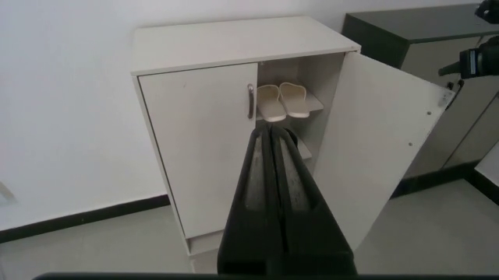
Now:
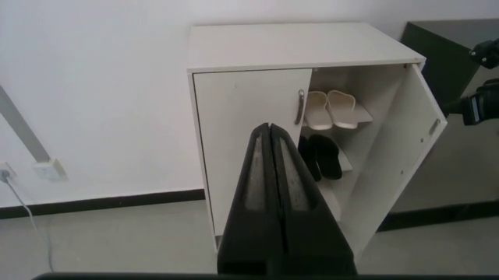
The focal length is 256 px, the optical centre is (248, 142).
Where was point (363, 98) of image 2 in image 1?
[313, 87]
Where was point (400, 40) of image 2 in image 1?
[341, 30]
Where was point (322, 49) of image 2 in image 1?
[266, 43]
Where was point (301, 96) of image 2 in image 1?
[250, 90]
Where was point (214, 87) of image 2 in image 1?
[162, 89]
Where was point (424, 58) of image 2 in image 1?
[359, 46]
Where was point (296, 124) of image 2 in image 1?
[250, 118]
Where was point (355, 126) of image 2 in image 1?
[307, 115]
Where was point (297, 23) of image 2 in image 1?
[242, 20]
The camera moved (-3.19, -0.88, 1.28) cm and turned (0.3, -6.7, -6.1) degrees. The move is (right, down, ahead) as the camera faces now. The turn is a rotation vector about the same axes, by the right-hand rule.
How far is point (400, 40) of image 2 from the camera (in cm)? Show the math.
Same point in image 1: (341, 30)
Lens distortion: small
Corrected for the turn = (341, 30) rotated by (-0.3, 6.7, 6.1) degrees = (388, 38)
Disparity in x = 388 − 400 = -12 px
Pixels from centre = 388 − 248 = 140 px
Depth = (focal length × move right − pixels from centre × move ahead) ÷ disparity = (256 × (-3.19) − 140 × 1.28) ÷ (-12) = (-816.64 − 179.2) ÷ (-12) = -995.84 ÷ (-12) = 83.0 cm
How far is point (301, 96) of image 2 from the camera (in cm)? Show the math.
Same point in image 1: (250, 90)
Lens distortion: small
Corrected for the turn = (250, 90) rotated by (-0.3, 6.7, 6.1) degrees = (286, 93)
Disparity in x = 286 − 301 = -15 px
Pixels from centre = 286 − 248 = 38 px
Depth = (focal length × move right − pixels from centre × move ahead) ÷ disparity = (256 × (-3.19) − 38 × 1.28) ÷ (-15) = (-816.64 − 48.64) ÷ (-15) = -865.28 ÷ (-15) = 57.7 cm
